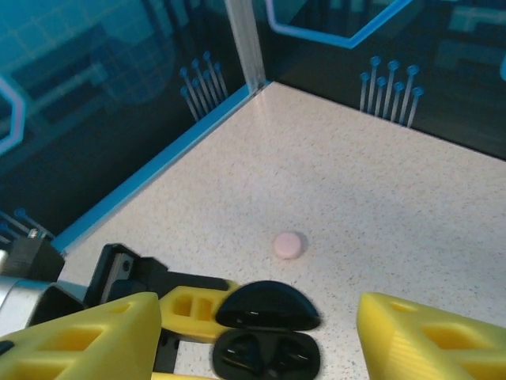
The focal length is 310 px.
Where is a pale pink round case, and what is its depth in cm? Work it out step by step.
Pixel: (286, 245)
Opposite edges: (273, 245), (302, 245)
Span in the image = 302 - 273 = 29 px
Actual span: about 4.7 cm
Distance from the camera = focal length * actual span / span in the image = 310 * 4.7 / 29 = 50.2 cm
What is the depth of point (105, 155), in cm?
67.0
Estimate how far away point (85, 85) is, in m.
0.578
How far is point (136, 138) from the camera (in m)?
0.707
